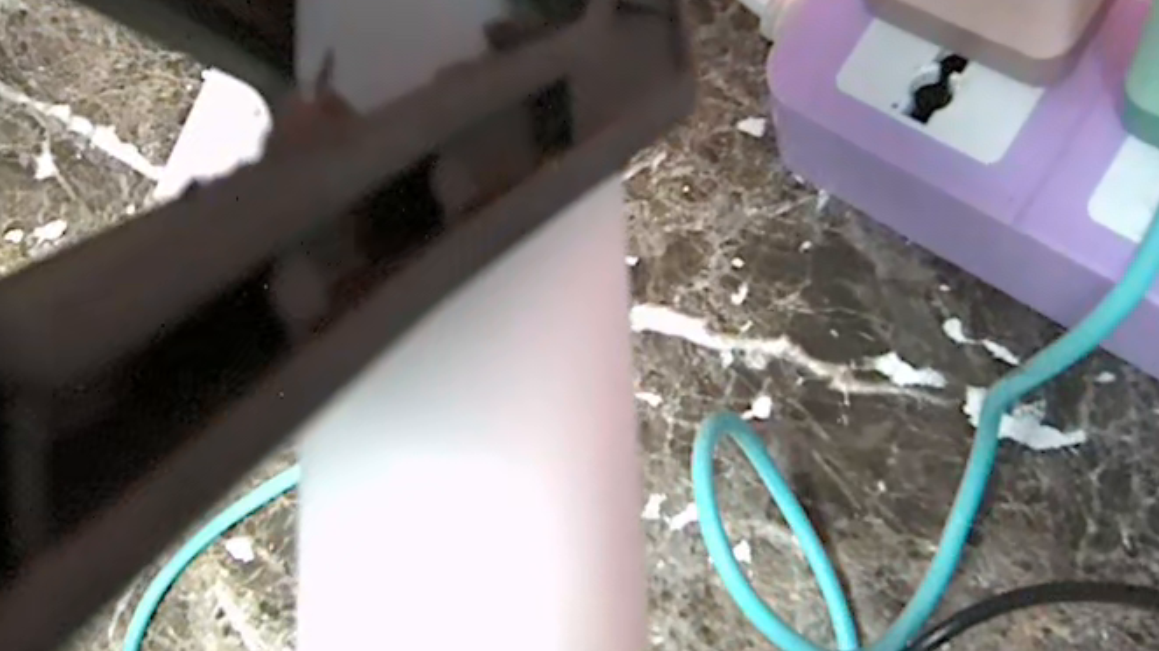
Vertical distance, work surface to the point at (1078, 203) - 0.03 m
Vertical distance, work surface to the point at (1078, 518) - 0.00 m
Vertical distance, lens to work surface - 0.24 m
